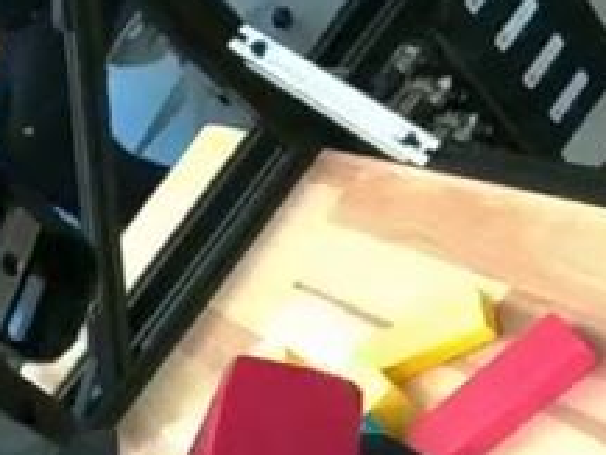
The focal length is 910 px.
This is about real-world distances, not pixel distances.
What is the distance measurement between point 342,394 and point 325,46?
2.093ft

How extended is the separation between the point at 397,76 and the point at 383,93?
16mm

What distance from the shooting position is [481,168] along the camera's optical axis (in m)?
0.55

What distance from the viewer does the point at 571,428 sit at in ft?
1.33

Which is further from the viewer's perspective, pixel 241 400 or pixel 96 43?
pixel 96 43

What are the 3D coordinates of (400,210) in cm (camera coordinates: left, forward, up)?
(-5.7, 57.3, 0.9)

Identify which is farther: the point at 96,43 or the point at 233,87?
the point at 233,87

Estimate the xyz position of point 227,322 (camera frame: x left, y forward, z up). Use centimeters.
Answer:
(5.3, 61.9, -6.6)

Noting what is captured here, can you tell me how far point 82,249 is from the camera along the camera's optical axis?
0.24 metres

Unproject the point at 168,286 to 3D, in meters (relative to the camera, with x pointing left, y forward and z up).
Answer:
(0.101, 0.665, -0.044)

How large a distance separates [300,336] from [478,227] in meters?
0.12

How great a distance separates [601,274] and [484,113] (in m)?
0.31

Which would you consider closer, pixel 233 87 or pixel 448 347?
pixel 448 347

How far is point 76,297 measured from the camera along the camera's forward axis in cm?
24.0

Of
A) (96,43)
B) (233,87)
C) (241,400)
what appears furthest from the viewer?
(233,87)

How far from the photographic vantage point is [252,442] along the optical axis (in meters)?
0.09

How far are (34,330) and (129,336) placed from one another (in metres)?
0.41

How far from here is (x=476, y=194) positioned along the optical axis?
21.20 inches

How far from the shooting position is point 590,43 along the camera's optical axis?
0.77m

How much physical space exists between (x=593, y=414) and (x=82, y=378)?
371 mm

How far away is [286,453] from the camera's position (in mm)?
91

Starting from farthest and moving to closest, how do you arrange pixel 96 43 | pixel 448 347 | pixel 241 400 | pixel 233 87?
pixel 233 87 > pixel 96 43 > pixel 448 347 > pixel 241 400

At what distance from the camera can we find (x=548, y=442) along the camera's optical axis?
0.41 metres
